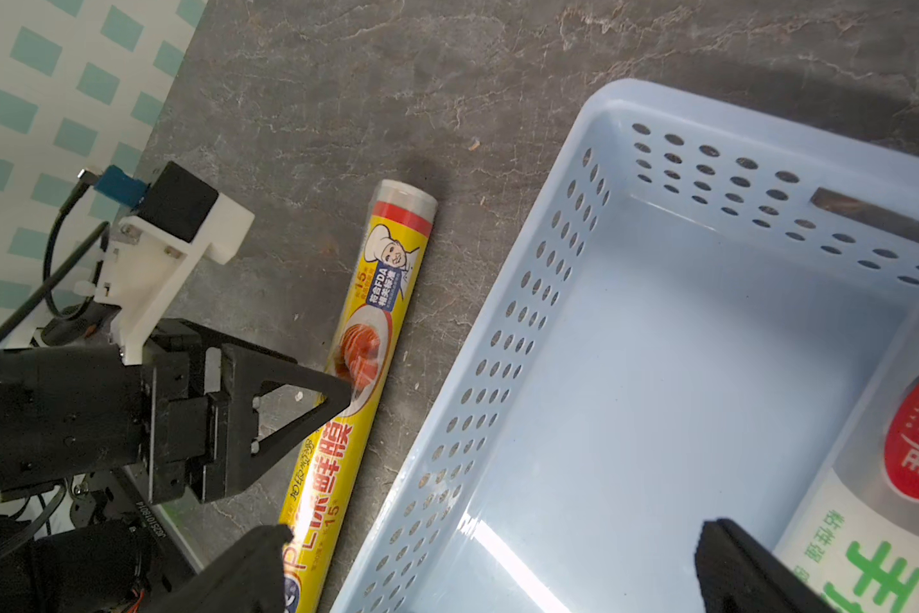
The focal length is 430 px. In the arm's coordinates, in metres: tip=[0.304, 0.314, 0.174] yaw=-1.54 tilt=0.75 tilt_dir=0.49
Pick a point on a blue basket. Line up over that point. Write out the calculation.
Blue basket: pixel (717, 269)
Going straight down, the gripper lands at: (601, 468)
Gap right in the image ~ 0.065 m
Gap up in the image ~ 0.100 m
Image right, in the arm's axes = (cos(yaw), sin(yaw)) = (cos(-1.54), sin(-1.54)) = (0.031, -1.000)
Image up, in the arm's axes = (-sin(yaw), cos(yaw)) = (1.000, 0.031)
Move = gap right * image right + gap up * image up = 0.065 * (0.031, -1.000) + 0.100 * (1.000, 0.031) = (0.102, -0.062) m
Target = tip + move = (0.304, 0.314) + (0.102, -0.062) = (0.406, 0.252) m
Length of the move = sqrt(0.102**2 + (-0.062)**2) = 0.119 m
Lined up to begin with (within 0.02 m)? 0.119 >= 0.02, so no
